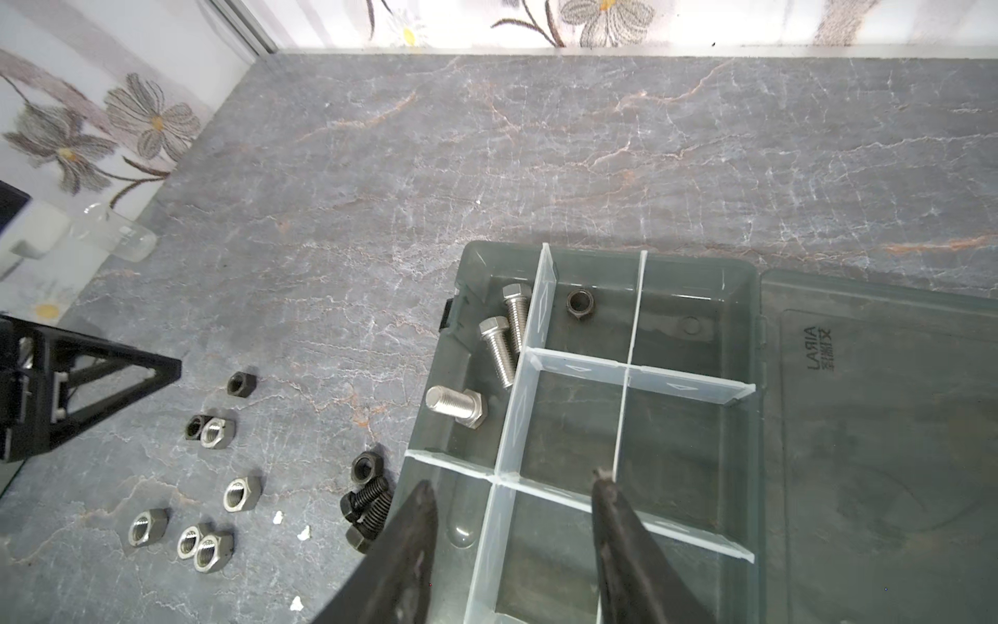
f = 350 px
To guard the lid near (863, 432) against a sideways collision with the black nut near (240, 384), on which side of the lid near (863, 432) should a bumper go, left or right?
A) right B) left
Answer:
B)
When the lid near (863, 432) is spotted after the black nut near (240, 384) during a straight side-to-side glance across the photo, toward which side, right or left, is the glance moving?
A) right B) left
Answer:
A)
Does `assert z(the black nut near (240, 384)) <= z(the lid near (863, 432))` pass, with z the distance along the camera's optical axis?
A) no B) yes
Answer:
A)
